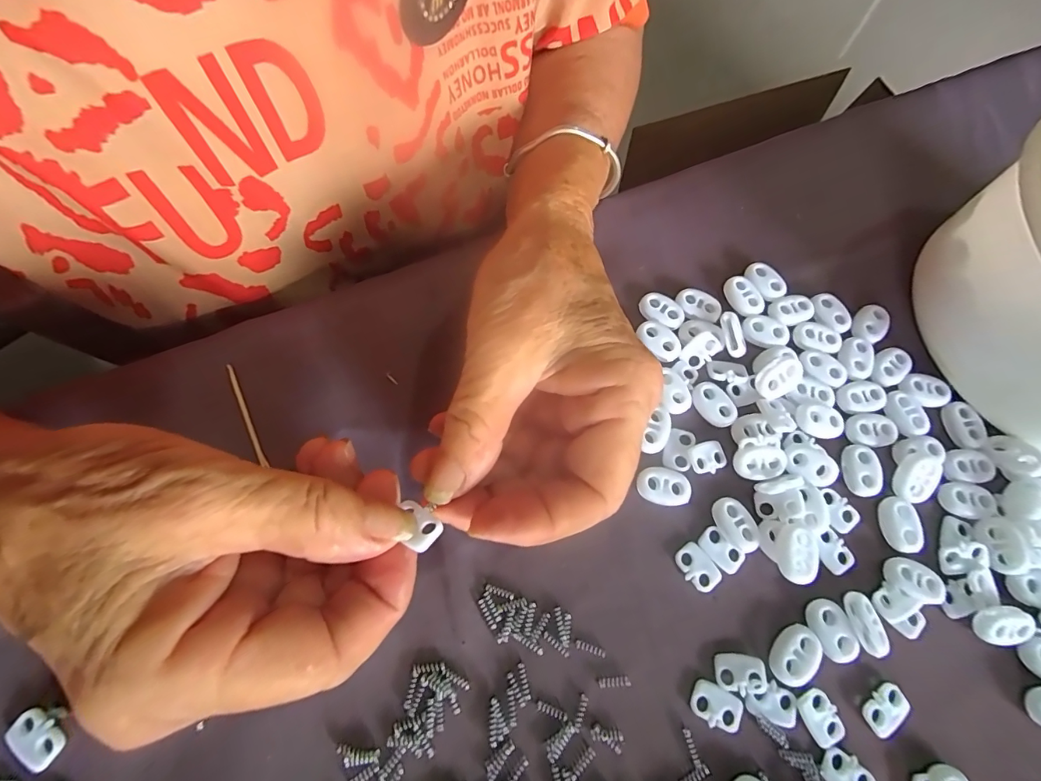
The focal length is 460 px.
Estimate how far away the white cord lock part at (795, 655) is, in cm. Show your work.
Edges: (795, 623), (795, 687)
Physical span ≈ 2.4 cm
Apparent span = 687 - 623 = 64 px
Depth = focal length * physical span / apparent span = 460 * 2.4 / 64 = 17.2 cm
